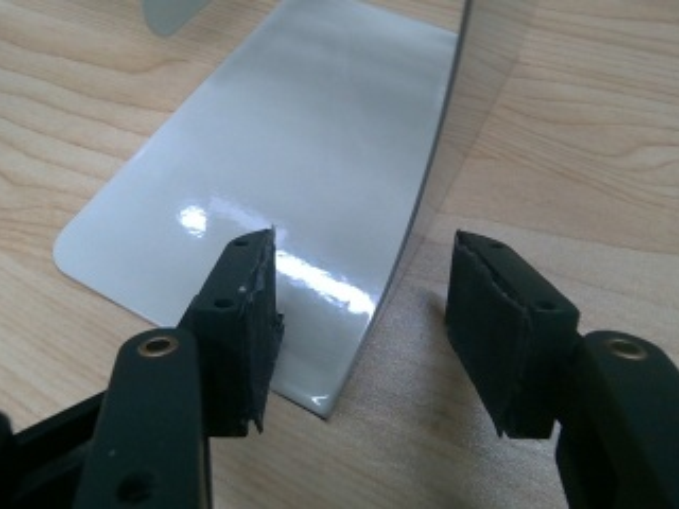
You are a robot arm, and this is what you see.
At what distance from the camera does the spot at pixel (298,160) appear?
Estimated at 136 mm.
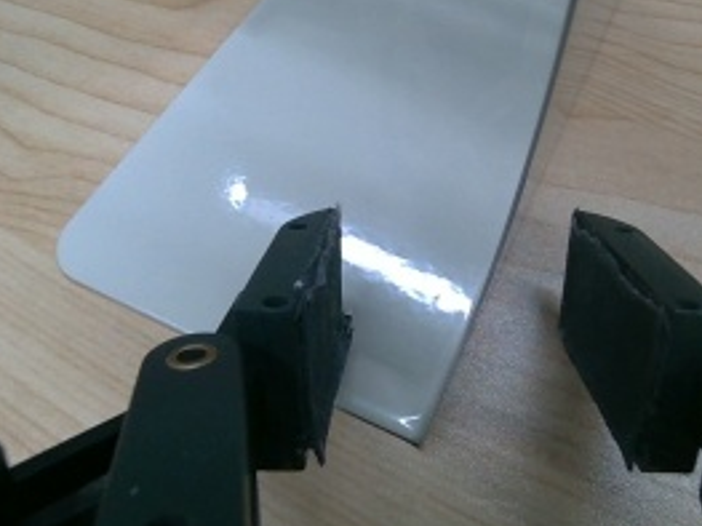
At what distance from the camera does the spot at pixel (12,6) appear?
Estimated at 168 mm.
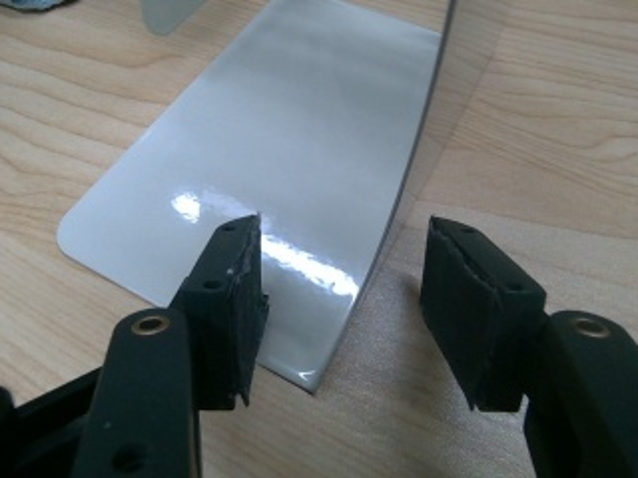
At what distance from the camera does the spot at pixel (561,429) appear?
Estimated at 63 mm.
